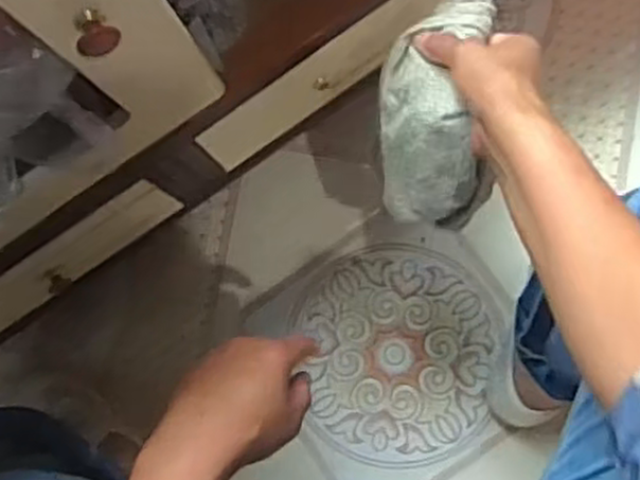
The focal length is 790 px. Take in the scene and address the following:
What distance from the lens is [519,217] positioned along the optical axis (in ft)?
1.659

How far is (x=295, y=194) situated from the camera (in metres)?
0.904

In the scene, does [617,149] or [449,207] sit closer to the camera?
[449,207]

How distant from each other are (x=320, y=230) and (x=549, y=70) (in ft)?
1.045

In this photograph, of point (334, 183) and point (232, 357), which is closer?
point (232, 357)

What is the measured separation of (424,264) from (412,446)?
198 mm

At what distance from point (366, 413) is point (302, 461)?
0.285ft

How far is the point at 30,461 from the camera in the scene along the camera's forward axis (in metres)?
0.612

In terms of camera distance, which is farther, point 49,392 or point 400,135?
point 49,392

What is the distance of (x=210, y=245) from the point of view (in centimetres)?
90.8

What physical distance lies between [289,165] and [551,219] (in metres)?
0.478

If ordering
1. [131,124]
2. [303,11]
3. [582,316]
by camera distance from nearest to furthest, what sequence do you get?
[582,316] < [131,124] < [303,11]

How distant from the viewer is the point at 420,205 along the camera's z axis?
622 millimetres

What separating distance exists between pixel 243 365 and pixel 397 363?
0.419 m

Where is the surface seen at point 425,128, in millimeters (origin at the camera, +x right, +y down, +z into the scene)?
(76, -81, 576)

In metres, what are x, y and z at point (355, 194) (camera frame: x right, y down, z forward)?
(0.040, -0.051, 0.892)

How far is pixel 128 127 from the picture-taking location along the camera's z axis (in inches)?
22.54

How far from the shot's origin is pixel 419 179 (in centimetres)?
60.8

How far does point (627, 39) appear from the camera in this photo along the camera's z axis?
888mm

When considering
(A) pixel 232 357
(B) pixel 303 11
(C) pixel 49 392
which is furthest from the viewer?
(C) pixel 49 392

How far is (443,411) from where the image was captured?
0.865 metres

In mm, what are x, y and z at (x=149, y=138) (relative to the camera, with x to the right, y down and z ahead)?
(-129, -77, 598)

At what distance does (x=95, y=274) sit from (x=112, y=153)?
13.18 inches
